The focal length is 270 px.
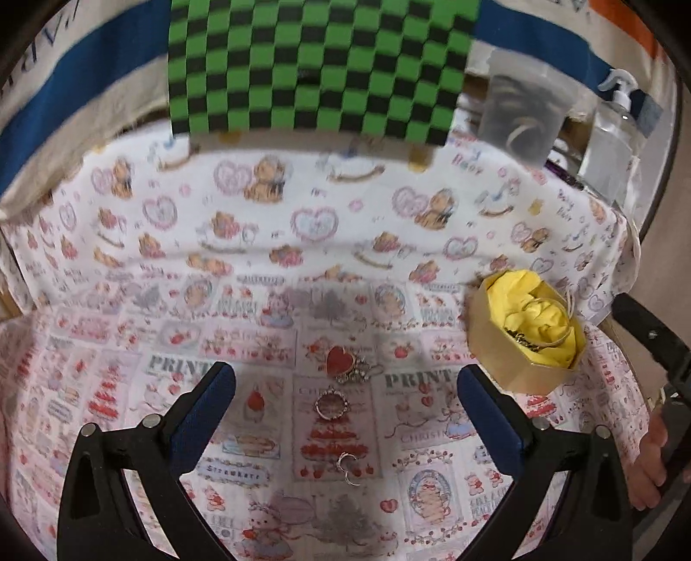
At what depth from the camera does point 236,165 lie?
0.525ft

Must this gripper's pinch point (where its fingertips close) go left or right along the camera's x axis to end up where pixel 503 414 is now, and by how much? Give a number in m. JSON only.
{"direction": "right", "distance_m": 0.051}

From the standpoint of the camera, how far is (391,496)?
0.119 meters

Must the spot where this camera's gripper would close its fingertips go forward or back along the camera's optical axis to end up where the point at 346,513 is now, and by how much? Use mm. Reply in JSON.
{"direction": "back", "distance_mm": 21}

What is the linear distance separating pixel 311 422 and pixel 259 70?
20.9 centimetres

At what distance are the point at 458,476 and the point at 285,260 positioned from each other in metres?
0.220

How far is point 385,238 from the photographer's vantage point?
0.214m

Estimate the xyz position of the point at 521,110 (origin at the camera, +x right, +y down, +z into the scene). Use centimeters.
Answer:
(15.5, -15.5, 15.3)

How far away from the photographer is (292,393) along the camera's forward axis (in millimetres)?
164

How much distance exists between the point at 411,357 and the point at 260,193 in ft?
0.551

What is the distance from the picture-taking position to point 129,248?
0.637ft

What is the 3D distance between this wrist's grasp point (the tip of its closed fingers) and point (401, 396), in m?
0.070

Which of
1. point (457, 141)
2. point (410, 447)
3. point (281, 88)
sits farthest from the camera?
point (457, 141)

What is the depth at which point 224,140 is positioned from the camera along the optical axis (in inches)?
5.77

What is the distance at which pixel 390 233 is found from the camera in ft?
0.690

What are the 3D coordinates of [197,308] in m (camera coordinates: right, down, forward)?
(-0.124, 0.018, 0.201)

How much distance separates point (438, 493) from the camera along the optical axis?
120mm

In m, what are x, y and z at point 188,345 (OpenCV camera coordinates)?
(-0.117, 0.044, 0.173)

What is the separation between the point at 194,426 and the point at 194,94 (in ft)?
0.544

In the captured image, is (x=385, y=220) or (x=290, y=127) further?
(x=385, y=220)

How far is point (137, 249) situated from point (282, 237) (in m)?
0.149

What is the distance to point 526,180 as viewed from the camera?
0.580ft

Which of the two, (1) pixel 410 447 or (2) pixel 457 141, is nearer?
(1) pixel 410 447

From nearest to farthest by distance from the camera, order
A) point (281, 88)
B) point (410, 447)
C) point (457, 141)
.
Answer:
1. point (281, 88)
2. point (410, 447)
3. point (457, 141)

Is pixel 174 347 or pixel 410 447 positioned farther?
pixel 174 347

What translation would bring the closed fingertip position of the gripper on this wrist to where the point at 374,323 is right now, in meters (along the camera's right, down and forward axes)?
(0.026, -0.005, 0.086)

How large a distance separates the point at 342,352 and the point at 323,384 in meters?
0.030
